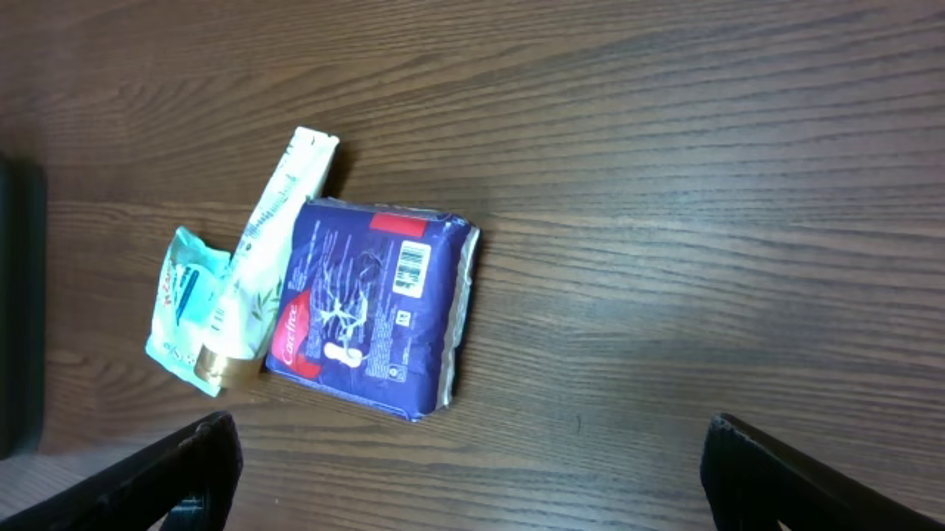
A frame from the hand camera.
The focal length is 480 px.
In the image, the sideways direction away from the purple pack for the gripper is right.
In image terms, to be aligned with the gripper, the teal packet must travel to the right.
